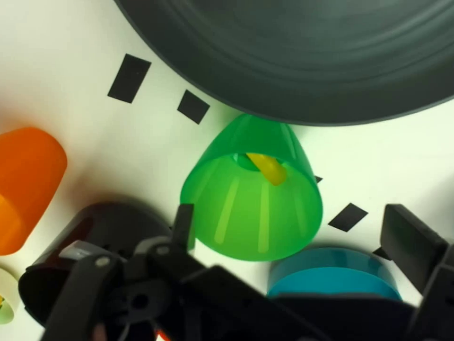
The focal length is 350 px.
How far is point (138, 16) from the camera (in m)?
0.185
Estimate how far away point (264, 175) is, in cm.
26.1
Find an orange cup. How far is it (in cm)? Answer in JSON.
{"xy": [21, 175], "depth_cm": 23.6}
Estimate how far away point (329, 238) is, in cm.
29.5
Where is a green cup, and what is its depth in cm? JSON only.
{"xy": [246, 212], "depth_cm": 24.0}
